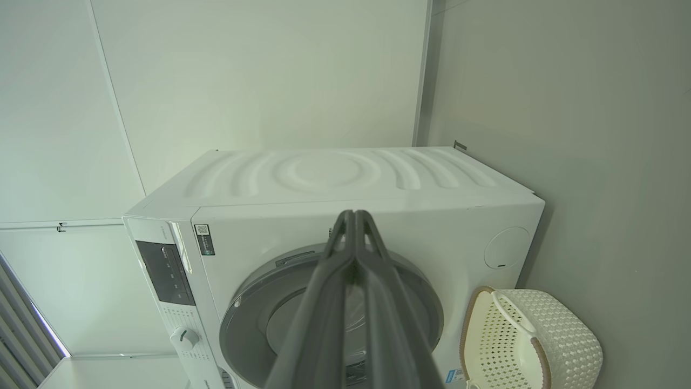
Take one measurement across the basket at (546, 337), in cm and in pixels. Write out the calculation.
Real span ≈ 26.1 cm
Endpoints: (461, 337), (595, 337)
Apparent span = 595 − 461 = 134 px
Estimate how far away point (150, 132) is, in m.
0.974
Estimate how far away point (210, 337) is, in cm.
59.8
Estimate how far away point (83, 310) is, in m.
1.227
